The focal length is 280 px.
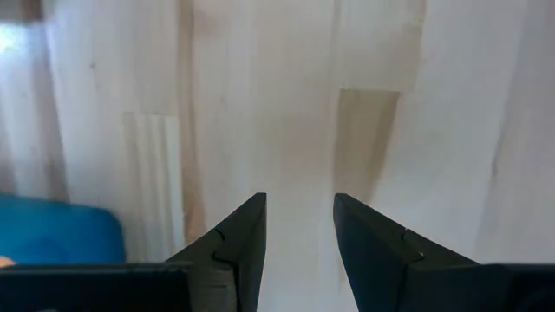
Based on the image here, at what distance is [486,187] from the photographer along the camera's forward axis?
146 mm

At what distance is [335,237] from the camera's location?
167 millimetres

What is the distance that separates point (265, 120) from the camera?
0.523ft

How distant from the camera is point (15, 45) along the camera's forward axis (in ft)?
0.58

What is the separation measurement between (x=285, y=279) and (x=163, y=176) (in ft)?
0.34

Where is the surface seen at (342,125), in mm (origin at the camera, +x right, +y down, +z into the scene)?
(34, -18, 153)

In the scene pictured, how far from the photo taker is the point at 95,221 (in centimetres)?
17.7

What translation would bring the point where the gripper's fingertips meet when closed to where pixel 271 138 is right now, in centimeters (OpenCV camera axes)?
(-1.5, -3.1, 5.2)

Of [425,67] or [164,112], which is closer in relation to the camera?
[425,67]

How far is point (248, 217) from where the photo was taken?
0.08 metres

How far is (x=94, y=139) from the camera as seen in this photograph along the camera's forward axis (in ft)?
0.60

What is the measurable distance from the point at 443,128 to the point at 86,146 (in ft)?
0.71

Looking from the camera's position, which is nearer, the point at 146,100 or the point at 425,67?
the point at 425,67

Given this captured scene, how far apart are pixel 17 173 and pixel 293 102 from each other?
20.5 cm

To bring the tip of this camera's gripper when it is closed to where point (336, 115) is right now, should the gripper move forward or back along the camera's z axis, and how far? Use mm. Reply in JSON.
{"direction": "forward", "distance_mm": 43}

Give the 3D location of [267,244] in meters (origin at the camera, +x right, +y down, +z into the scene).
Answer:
(-0.008, 0.054, 0.176)

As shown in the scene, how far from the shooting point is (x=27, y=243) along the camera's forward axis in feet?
0.45

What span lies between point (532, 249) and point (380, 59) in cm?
13.0

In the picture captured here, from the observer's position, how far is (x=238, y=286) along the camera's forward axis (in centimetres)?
6.0

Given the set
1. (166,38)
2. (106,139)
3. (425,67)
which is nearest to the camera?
(425,67)

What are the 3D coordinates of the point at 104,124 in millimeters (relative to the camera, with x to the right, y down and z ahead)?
(-112, -22, 179)

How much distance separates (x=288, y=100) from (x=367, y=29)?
54 millimetres

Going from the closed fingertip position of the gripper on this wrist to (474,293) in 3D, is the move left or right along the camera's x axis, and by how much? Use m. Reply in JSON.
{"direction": "right", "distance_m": 0.019}

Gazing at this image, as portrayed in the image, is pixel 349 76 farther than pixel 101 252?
No

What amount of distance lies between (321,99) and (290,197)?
59 millimetres

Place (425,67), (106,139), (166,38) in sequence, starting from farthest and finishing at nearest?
1. (106,139)
2. (166,38)
3. (425,67)

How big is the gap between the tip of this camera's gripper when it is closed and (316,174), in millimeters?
54
